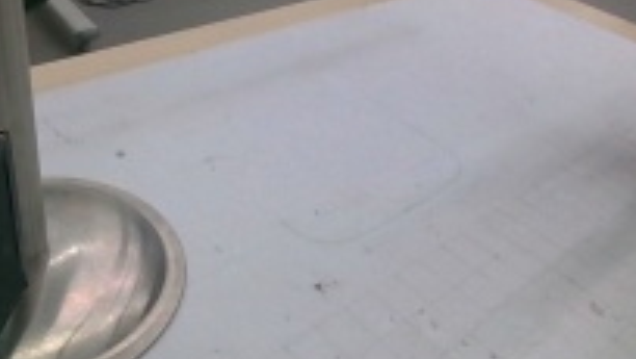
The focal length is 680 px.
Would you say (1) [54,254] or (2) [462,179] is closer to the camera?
(1) [54,254]

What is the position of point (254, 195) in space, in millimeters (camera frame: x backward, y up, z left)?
(-406, -9, 39)

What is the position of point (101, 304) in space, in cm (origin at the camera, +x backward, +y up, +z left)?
(-31.2, -5.7, 10.1)

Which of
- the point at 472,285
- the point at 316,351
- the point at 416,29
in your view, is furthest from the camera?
the point at 416,29

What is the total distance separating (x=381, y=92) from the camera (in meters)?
0.535

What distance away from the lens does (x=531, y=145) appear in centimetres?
50.1

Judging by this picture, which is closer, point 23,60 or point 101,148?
point 23,60

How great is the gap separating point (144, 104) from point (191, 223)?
13.2 centimetres

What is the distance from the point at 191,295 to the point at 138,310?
0.029 metres

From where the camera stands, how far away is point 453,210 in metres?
0.423

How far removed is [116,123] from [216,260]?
0.479 feet

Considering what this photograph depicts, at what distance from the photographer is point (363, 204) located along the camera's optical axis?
1.358 ft

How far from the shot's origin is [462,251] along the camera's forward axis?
0.393 metres

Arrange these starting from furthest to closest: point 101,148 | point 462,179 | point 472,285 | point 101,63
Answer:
point 101,63
point 462,179
point 101,148
point 472,285

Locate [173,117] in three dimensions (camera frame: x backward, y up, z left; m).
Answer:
(-0.464, 0.044, 0.101)

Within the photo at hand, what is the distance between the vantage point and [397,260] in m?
0.378

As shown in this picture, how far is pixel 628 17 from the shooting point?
260.8 cm

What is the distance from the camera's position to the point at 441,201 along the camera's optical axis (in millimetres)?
429

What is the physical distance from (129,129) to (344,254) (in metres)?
0.173

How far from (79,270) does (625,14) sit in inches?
107.28

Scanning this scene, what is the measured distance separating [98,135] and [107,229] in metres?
0.102

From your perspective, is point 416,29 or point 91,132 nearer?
point 91,132

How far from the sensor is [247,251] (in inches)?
14.41
